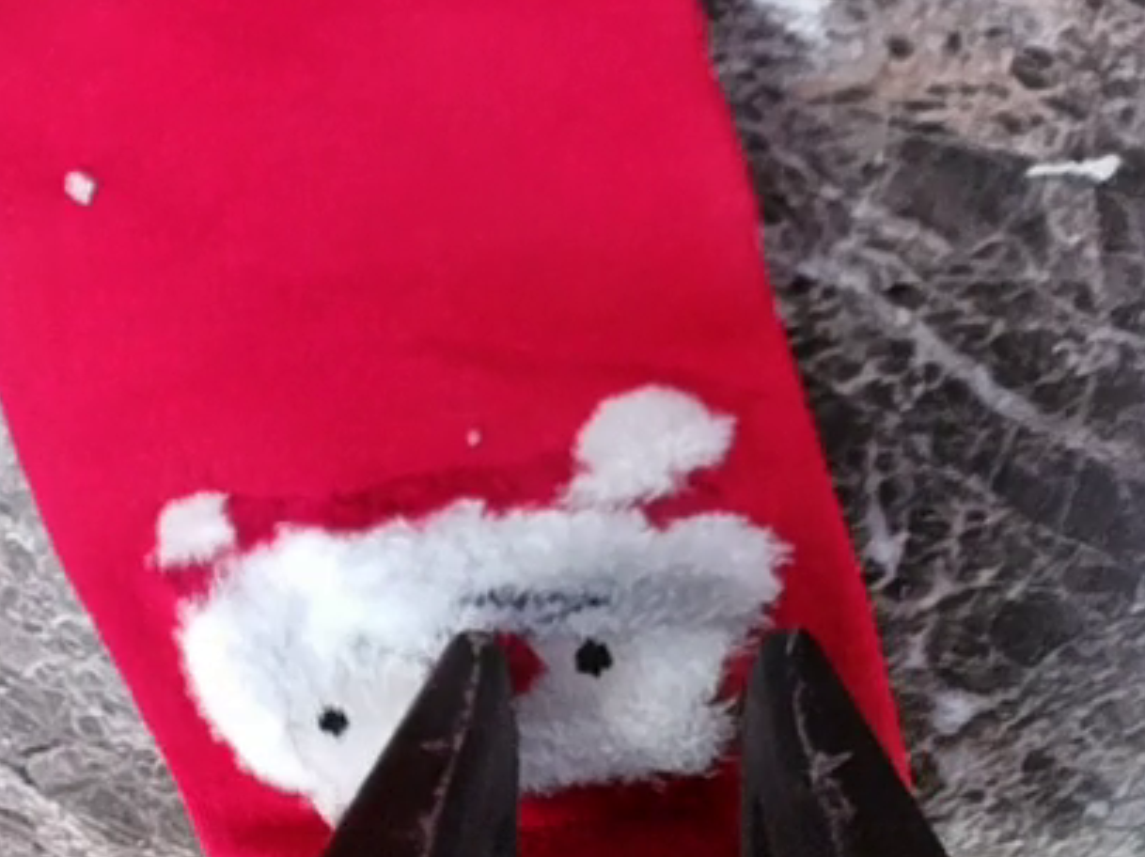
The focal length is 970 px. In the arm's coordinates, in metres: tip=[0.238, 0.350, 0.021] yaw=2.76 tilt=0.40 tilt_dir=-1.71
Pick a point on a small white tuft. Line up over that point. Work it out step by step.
Small white tuft: pixel (196, 534)
Spot straight below the gripper: (641, 651)
Error right in the picture: about -0.044 m
Error up in the picture: about 0.008 m
Picture right, in the arm's axes = (cos(yaw), sin(yaw)) = (cos(2.76), sin(2.76)) = (-0.928, 0.372)
Picture up, in the arm's axes = (-sin(yaw), cos(yaw)) = (-0.372, -0.928)
Move = error right * picture right + error up * picture up = -0.044 * (-0.928, 0.372) + 0.008 * (-0.372, -0.928) = (0.038, -0.024) m
Goal = tip + move = (0.238, 0.350) + (0.038, -0.024) = (0.276, 0.326) m
Distance to move = sqrt(0.038^2 + (-0.024)^2) = 0.045 m
Already lined up (within 0.02 m)? 0.045 >= 0.02, so no
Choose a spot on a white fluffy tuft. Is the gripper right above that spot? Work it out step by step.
White fluffy tuft: pixel (647, 441)
Spot straight below the gripper: (641, 651)
Error right in the picture: about 0.000 m
Error up in the picture: about 0.021 m
Picture right, in the arm's axes = (cos(yaw), sin(yaw)) = (cos(2.76), sin(2.76)) = (-0.928, 0.372)
Picture up, in the arm's axes = (-sin(yaw), cos(yaw)) = (-0.372, -0.928)
Move = error right * picture right + error up * picture up = 0.000 * (-0.928, 0.372) + 0.021 * (-0.372, -0.928) = (-0.008, -0.019) m
Goal = tip + move = (0.238, 0.350) + (-0.008, -0.019) = (0.230, 0.331) m
Distance to move = sqrt((-0.008)^2 + (-0.019)^2) = 0.021 m
Lined up (within 0.02 m)? 0.021 >= 0.02, so no
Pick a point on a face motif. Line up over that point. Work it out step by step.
Face motif: pixel (317, 638)
Spot straight below the gripper: (641, 651)
Error right in the picture: about -0.032 m
Error up in the picture: about -0.001 m
Picture right, in the arm's axes = (cos(yaw), sin(yaw)) = (cos(2.76), sin(2.76)) = (-0.928, 0.372)
Picture up, in the arm's axes = (-sin(yaw), cos(yaw)) = (-0.372, -0.928)
Move = error right * picture right + error up * picture up = -0.032 * (-0.928, 0.372) + (-0.001) * (-0.372, -0.928) = (0.030, -0.011) m
Goal = tip + move = (0.238, 0.350) + (0.030, -0.011) = (0.268, 0.339) m
Distance to move = sqrt(0.030^2 + (-0.011)^2) = 0.032 m
Already lined up (within 0.02 m)? 0.032 >= 0.02, so no
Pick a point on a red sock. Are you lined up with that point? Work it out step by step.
Red sock: pixel (353, 224)
Spot straight below the gripper: (641, 651)
Error right in the picture: about -0.024 m
Error up in the picture: about 0.039 m
Picture right, in the arm's axes = (cos(yaw), sin(yaw)) = (cos(2.76), sin(2.76)) = (-0.928, 0.372)
Picture up, in the arm's axes = (-sin(yaw), cos(yaw)) = (-0.372, -0.928)
Move = error right * picture right + error up * picture up = -0.024 * (-0.928, 0.372) + 0.039 * (-0.372, -0.928) = (0.008, -0.045) m
Goal = tip + move = (0.238, 0.350) + (0.008, -0.045) = (0.246, 0.305) m
Distance to move = sqrt(0.008^2 + (-0.045)^2) = 0.046 m
Lined up (within 0.02 m)? 0.046 >= 0.02, so no
